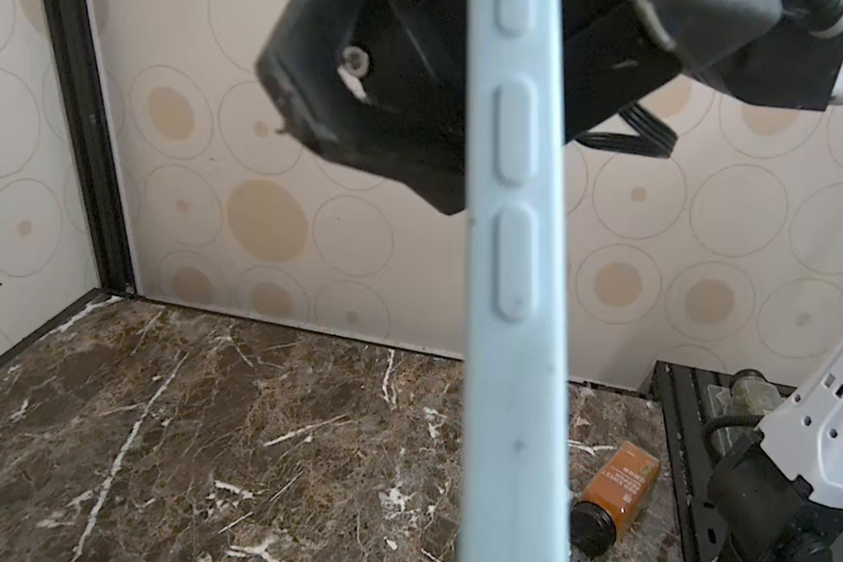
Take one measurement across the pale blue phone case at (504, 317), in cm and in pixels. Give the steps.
True size ≈ 1.0 cm
Endpoints: (467, 317), (567, 319)
Size in pixels = √((567 - 467)² + (319 - 317)²) = 100 px
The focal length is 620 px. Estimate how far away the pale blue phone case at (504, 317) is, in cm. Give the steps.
Depth = focal length · true size / size in pixels = 620 · 1.0 / 100 = 6.2 cm
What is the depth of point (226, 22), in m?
0.683
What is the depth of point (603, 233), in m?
0.730
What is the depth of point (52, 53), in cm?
69.3
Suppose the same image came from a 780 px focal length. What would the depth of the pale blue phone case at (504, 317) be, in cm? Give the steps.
Depth = focal length · true size / size in pixels = 780 · 1.0 / 100 = 7.8 cm
